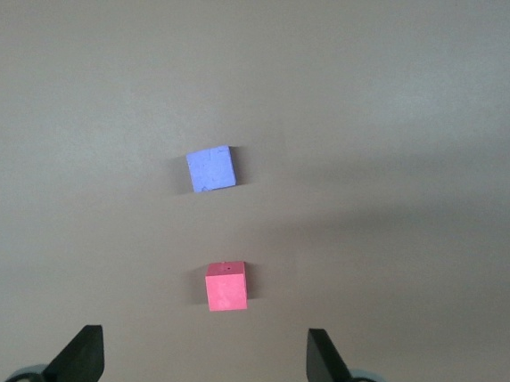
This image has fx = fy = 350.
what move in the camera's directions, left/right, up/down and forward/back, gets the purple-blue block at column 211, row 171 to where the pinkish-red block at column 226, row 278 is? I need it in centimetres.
2.1 cm to the right; 16.2 cm down; 3.3 cm forward.
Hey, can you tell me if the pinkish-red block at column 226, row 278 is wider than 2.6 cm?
Yes.
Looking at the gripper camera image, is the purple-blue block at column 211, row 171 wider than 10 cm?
No.
